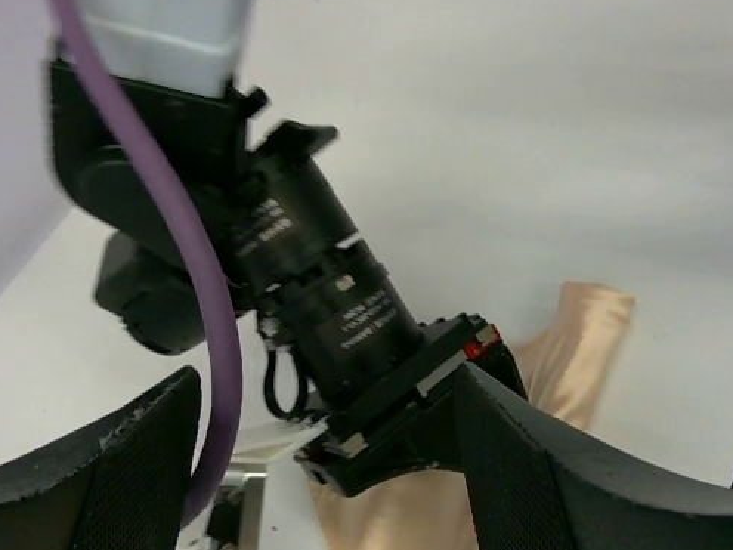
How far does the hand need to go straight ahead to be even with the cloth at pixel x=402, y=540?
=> 2.2 cm
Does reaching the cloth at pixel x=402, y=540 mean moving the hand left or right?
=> right
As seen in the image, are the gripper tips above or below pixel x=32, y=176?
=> below
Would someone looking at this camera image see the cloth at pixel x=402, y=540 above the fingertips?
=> no
